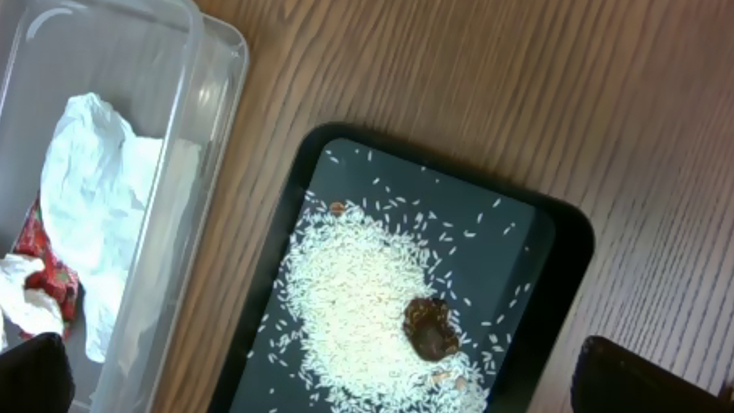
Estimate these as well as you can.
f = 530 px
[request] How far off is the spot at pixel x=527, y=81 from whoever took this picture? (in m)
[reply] 0.355 m
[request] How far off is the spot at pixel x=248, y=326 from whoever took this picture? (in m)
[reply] 0.383 m
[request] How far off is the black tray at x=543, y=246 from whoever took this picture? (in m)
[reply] 0.369 m
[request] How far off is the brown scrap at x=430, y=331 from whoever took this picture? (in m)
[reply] 0.373 m
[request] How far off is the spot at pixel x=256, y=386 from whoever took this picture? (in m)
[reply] 0.389 m
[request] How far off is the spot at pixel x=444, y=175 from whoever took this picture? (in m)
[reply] 0.363 m
